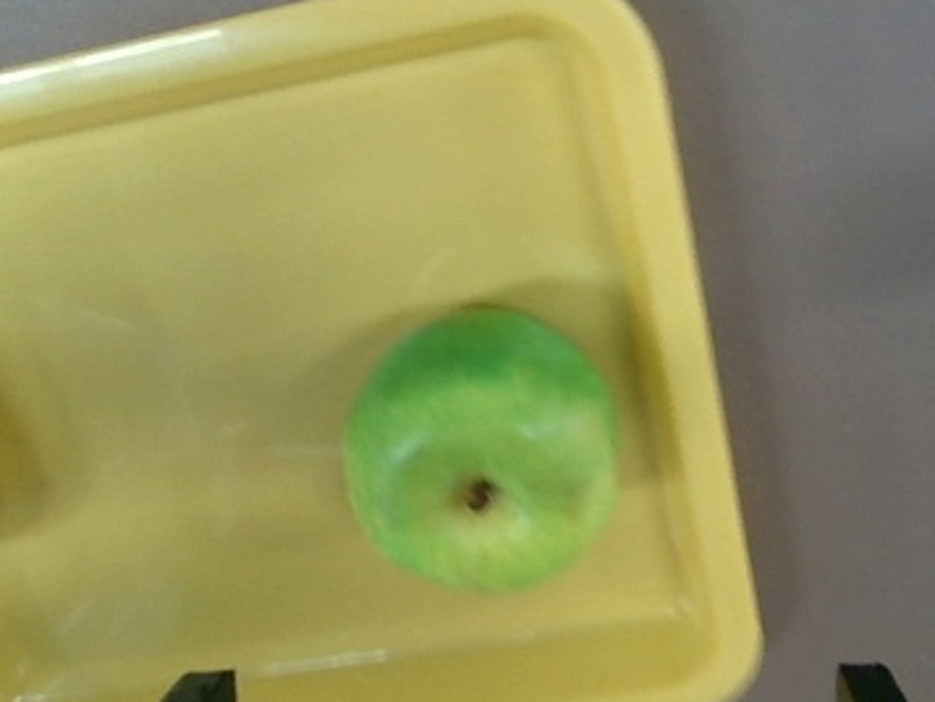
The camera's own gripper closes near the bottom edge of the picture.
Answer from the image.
[request] How far does the hand have to reach forward to get level with the round glossy green apple in centimetres? Tell me briefly.
[reply] Roughly 10.7 cm.
[request] To get my fingers lined up with the round glossy green apple, which way and how far do I move sideways in centimetres? Tell me briefly.
[reply] About 2.1 cm to the left.
[request] How far back from the lens is the tray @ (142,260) in centimetres? Tell me briefly.
[reply] About 32.1 cm from the camera.
[request] Up-down offset from the TCP line to the round glossy green apple, per the wrist camera in centimetres? Tell me briefly.
[reply] Estimate: 1.8 cm up.
[request] If the end effector should aim straight at the tray, what in-plane move is needed in centimetres? Tell me briefly.
[reply] Roughly 13.5 cm to the left and 5.9 cm up.
